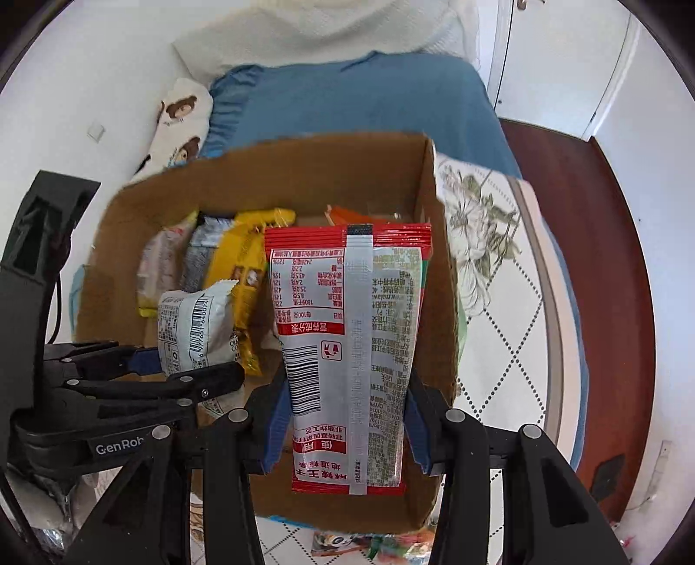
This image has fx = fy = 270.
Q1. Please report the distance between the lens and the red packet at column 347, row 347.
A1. 9.4 centimetres

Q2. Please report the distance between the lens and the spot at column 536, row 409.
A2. 18.2 centimetres

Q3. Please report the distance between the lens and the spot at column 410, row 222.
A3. 25.6 centimetres

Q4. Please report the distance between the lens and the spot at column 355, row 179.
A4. 21.4 centimetres

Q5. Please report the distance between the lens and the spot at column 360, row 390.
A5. 9.7 centimetres

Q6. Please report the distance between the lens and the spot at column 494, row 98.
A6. 113.3 centimetres

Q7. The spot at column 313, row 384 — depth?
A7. 9.8 centimetres

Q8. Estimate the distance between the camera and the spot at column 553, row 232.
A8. 102.0 centimetres

